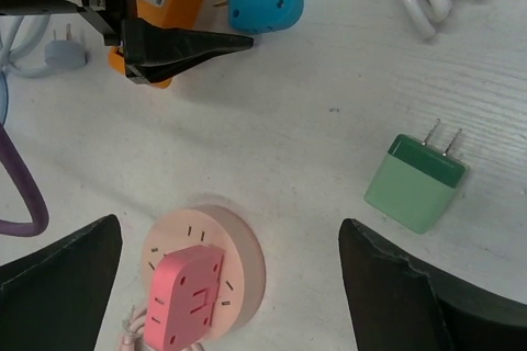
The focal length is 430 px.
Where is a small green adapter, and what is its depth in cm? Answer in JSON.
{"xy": [414, 187], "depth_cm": 23.8}
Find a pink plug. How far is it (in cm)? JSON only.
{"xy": [187, 276], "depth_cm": 26.7}
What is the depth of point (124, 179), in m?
0.399
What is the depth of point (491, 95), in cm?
24.0
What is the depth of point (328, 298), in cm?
29.4
